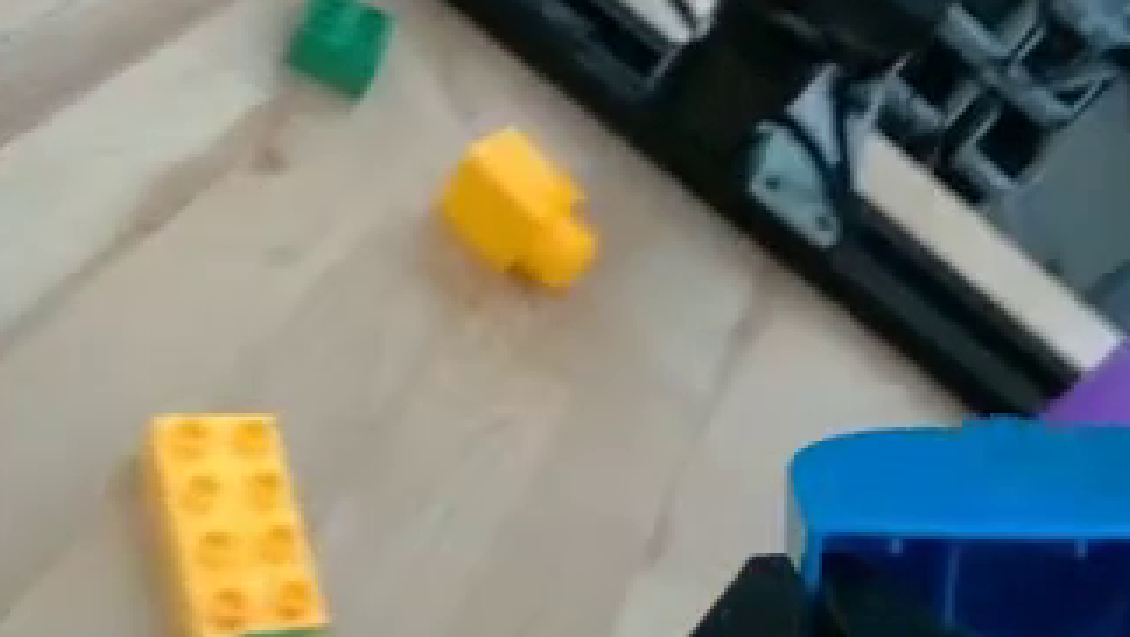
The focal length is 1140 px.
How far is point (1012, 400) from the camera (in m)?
0.559
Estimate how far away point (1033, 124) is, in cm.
205.3
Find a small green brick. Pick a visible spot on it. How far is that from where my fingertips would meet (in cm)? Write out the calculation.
Where the fingertips would meet: pixel (797, 596), depth ≈ 10.9 cm
Small green brick: pixel (337, 50), depth ≈ 41.9 cm
Forward = object depth − fingertip depth = 41.9 − 10.9 = 31.0 cm
Right of the fingertips ≈ -14.0 cm
Down from the fingertips ≈ -14.9 cm
Distance = √(forward² + right² + down²) = √(31.0² + (-14.0)² + (-14.9)²) = 37.1 cm
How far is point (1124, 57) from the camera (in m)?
1.948
